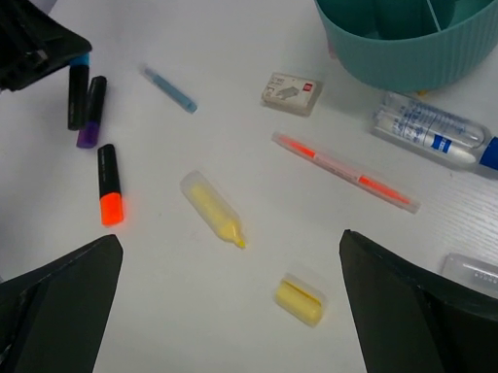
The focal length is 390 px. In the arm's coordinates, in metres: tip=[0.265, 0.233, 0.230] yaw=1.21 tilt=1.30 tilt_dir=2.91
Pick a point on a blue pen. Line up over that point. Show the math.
Blue pen: pixel (173, 92)
Going straight down, the gripper lands at: (343, 299)
Gap right in the picture: about -0.172 m
Gap up in the picture: about 0.252 m
Picture right, in the arm's axes = (cos(yaw), sin(yaw)) = (cos(1.21), sin(1.21)) = (0.353, 0.936)
Picture up, in the arm's axes = (-sin(yaw), cos(yaw)) = (-0.936, 0.353)
Move = gap right * picture right + gap up * picture up = -0.172 * (0.353, 0.936) + 0.252 * (-0.936, 0.353) = (-0.297, -0.072) m
Target = tip + move = (0.265, 0.233) + (-0.297, -0.072) = (-0.032, 0.161) m
Length of the move = sqrt((-0.297)^2 + (-0.072)^2) = 0.306 m
Lined up to begin with (within 0.02 m)? 0.306 >= 0.02, so no
